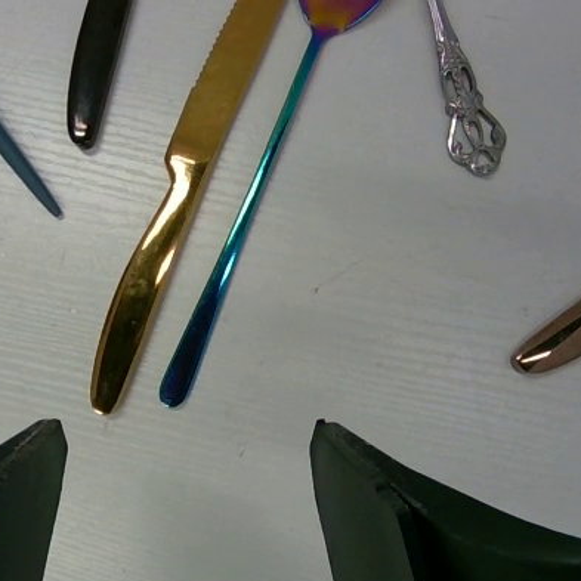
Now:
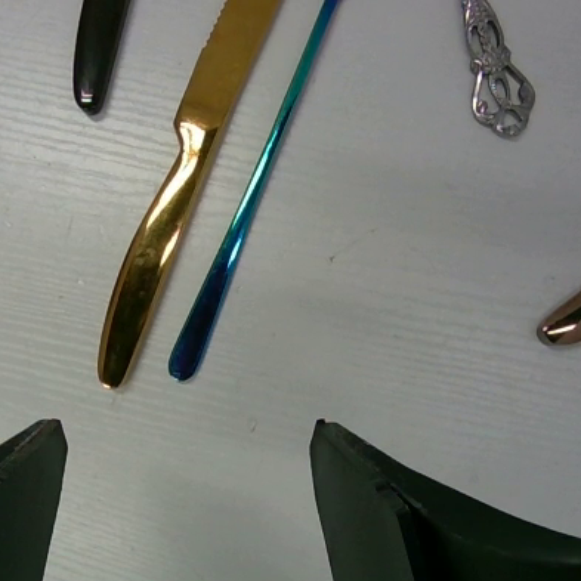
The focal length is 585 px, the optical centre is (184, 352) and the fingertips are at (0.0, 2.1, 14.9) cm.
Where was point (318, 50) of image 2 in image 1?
[303, 91]
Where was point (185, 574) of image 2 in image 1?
out of view
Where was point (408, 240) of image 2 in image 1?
[389, 272]
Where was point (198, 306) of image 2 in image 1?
[188, 335]
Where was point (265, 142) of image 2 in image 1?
[252, 178]
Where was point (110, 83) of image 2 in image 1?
[102, 119]
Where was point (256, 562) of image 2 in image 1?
[248, 580]
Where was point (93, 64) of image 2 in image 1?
[86, 100]
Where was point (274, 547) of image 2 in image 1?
[265, 565]
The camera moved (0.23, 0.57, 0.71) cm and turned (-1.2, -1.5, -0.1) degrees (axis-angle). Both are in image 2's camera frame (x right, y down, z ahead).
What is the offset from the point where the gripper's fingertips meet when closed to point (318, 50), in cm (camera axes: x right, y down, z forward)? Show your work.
Same point in image 1: (303, 91)
Lens distortion: small
Corrected for the turn = (303, 91) rotated by (1.2, 1.5, 0.1) degrees = (321, 75)
Disparity in y = 75 - 50 = 25 px
Pixels from centre = 75 - 352 = -277 px
Depth = (focal length × move down - pixels from centre × move ahead) / disparity = (585 × 0.57 - (-277) × 0.71) / 25 = (333.45 - (-196.67)) / 25 = 530.12 / 25 = 21.2 cm
Right of the camera ≈ 4.9 cm
Down from the camera ≈ -11.1 cm
From the fingertips = (right, down, depth) - fingertips = (4.9, -11.1, 21.2) - (0.0, 2.1, 14.9) = (4.9, -13.2, 6.3) cm
If I closed now, would that point be between the fingertips? no
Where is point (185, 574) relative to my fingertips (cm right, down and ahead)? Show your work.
Same point in image 1: out of view, so can't triangulate
Depth by eye ≈ 22.2 cm
Right of the camera = (x - centre x) × depth / focal length = (185 - 184) × 22.2 / 585 = 0.0 cm
Down from the camera = (y - centre y) × depth / focal length = (574 - 352) × 22.2 / 585 = 8.4 cm
From the fingertips = (right, down, depth) - fingertips = (0.0, 8.4, 22.2) - (0.0, 2.1, 14.9) = (0.0, 6.3, 7.3) cm
If I closed now, would that point be between the fingertips? no
